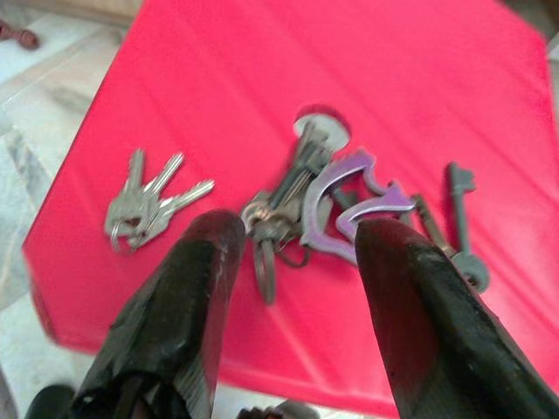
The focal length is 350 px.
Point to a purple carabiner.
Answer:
[350, 199]

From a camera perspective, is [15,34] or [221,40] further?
[15,34]

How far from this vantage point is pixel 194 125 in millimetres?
181

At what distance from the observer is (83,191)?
0.537 ft

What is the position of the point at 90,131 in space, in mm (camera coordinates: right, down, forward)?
(-96, -37, 177)

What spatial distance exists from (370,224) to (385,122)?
0.349 feet

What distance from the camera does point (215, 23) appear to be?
0.699 ft

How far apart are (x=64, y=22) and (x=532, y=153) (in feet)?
3.307

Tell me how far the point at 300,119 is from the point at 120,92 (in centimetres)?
9.8

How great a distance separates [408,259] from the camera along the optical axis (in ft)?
0.230

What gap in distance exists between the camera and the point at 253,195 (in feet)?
0.548

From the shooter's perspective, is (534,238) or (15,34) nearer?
(534,238)

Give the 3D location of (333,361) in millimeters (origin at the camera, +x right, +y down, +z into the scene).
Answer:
(22, 62, 138)

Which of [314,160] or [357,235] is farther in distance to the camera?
[314,160]

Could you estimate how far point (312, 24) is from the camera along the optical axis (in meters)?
0.214

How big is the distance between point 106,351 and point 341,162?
0.136 meters

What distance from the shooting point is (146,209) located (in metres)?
0.163

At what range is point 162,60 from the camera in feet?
0.654
